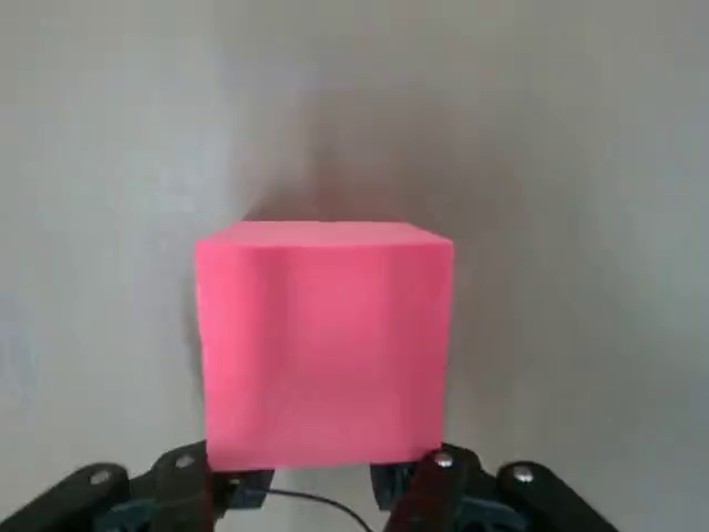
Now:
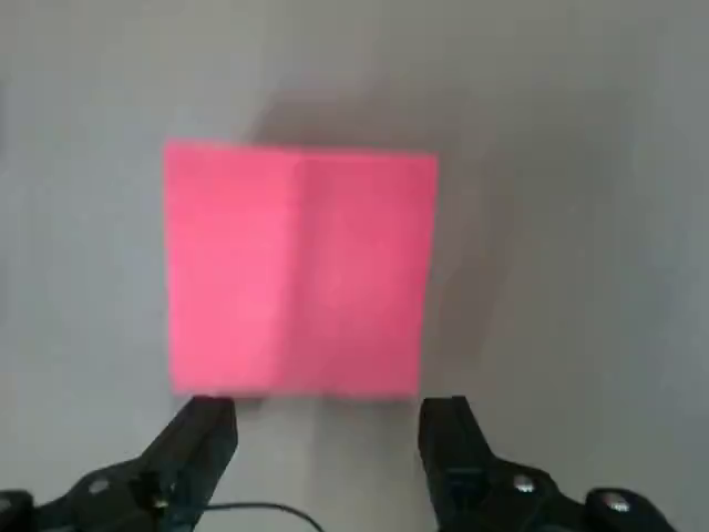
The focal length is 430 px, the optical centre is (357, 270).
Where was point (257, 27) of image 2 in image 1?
out of view
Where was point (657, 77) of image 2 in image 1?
out of view
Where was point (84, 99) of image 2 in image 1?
out of view
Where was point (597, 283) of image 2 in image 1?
out of view
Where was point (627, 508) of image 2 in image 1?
on the gripper
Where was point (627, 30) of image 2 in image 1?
out of view
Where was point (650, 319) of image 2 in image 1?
out of view
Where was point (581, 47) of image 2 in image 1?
out of view
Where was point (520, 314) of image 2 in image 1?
out of view
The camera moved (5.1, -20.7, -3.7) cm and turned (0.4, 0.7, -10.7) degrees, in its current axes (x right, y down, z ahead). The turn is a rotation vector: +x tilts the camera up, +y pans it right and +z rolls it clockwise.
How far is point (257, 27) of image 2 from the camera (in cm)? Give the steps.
Match in image 1: out of view, so can't triangulate
Estimated depth ≈ 14.5 cm
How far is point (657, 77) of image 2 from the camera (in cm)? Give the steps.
Match in image 1: out of view, so can't triangulate
Estimated depth ≈ 16.0 cm
